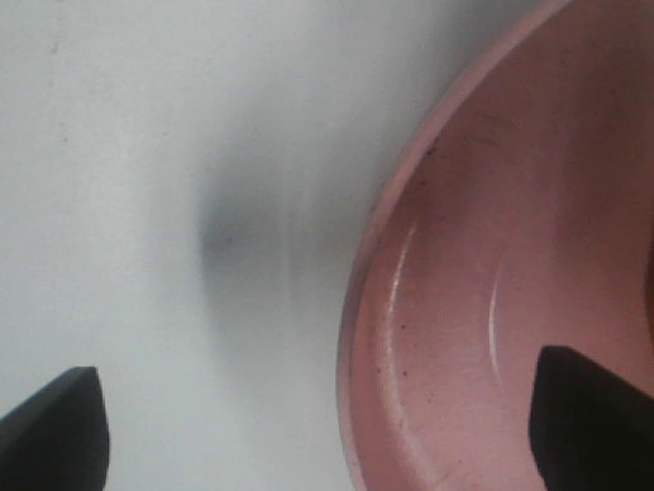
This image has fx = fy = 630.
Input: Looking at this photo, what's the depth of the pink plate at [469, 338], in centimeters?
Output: 17.3 centimeters
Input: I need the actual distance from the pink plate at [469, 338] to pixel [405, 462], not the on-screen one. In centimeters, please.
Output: 3.9 centimeters
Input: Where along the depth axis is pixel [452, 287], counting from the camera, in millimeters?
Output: 168 millimeters
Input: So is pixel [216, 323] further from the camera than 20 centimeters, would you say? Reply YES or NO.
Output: NO
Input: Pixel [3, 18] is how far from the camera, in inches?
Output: 5.9 inches
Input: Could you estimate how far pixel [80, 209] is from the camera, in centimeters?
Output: 16.2 centimeters
